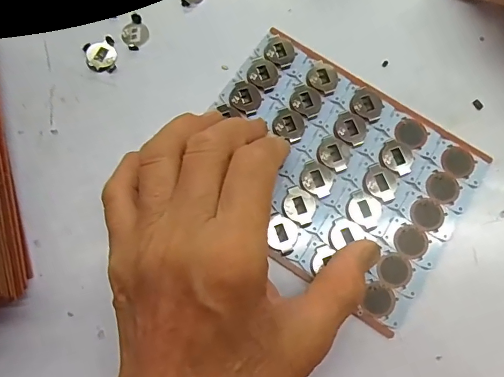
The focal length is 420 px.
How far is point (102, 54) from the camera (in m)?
0.244
